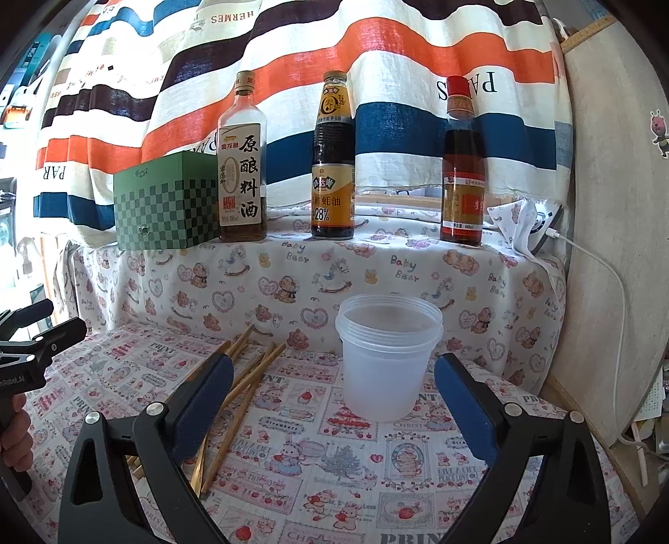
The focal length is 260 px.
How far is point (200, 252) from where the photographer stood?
319mm

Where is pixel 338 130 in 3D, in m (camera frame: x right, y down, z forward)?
(0.005, -0.195, 0.290)

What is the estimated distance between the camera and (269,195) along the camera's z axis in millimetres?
373

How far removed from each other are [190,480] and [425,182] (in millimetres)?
410

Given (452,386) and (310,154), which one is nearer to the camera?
(452,386)

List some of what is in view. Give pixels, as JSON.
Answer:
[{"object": "white cable", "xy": [621, 294]}]

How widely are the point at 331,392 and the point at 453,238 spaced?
25.0 centimetres

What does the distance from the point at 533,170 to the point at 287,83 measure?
37.7 cm

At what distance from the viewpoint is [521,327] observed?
0.952ft

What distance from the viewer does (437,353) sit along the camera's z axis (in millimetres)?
323

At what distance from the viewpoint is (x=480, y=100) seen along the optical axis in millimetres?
246

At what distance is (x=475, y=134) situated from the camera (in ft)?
0.890

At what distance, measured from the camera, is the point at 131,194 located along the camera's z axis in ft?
0.926

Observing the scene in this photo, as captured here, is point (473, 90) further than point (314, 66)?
No

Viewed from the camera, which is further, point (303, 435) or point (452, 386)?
point (303, 435)

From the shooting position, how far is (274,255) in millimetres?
310

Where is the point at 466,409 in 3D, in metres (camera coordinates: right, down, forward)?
(0.047, 0.045, 0.075)

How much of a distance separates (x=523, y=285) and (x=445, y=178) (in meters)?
0.178
